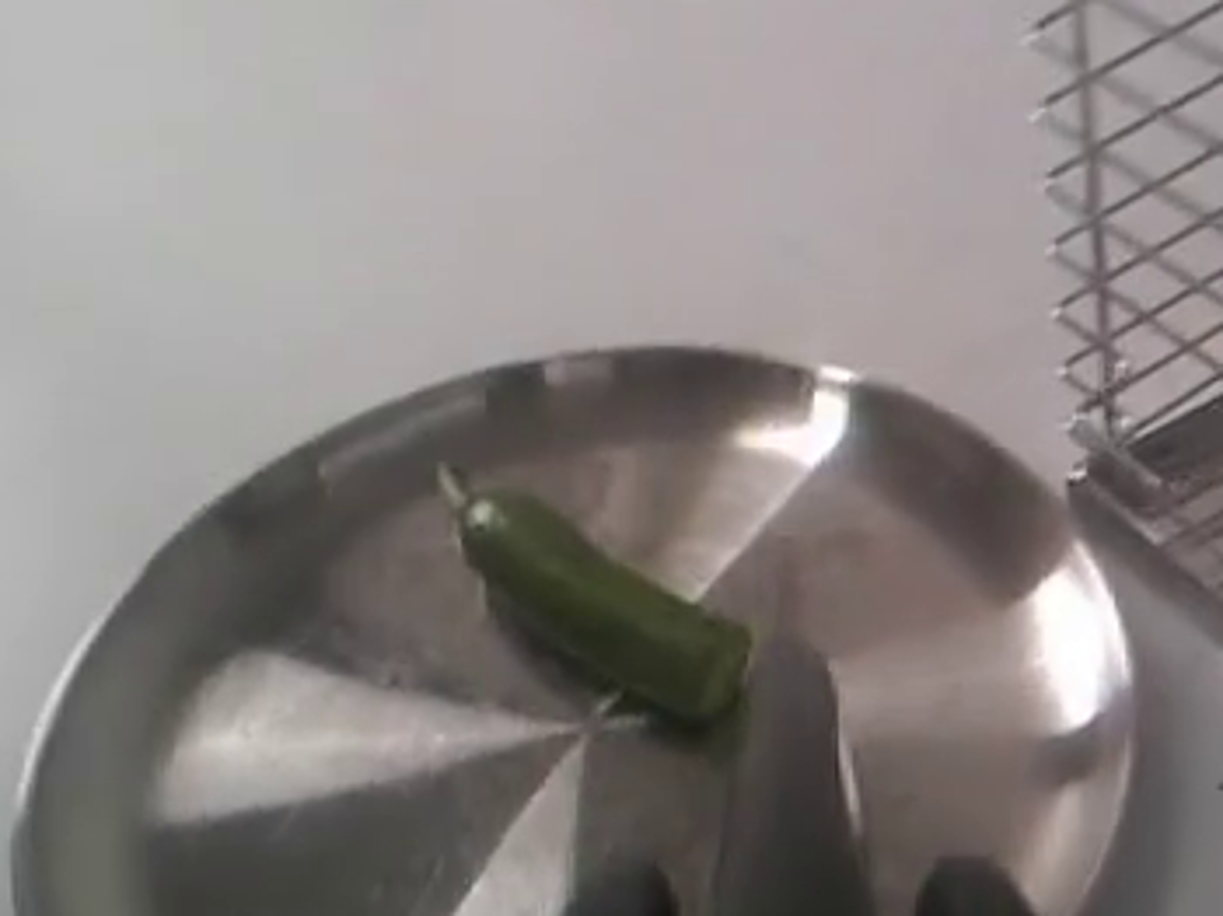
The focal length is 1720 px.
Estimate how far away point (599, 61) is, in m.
0.681
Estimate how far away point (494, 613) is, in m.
0.449
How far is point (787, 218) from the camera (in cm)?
58.3
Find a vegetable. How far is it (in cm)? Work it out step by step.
Position in the image: (588, 599)
Edges: (550, 647), (607, 555)
Apparent size = √((607 - 550)² + (647 - 555)²) = 108 px
True size ≈ 2.8 cm
Depth = focal length × true size / apparent size = 1720 × 2.8 / 108 = 44.6 cm
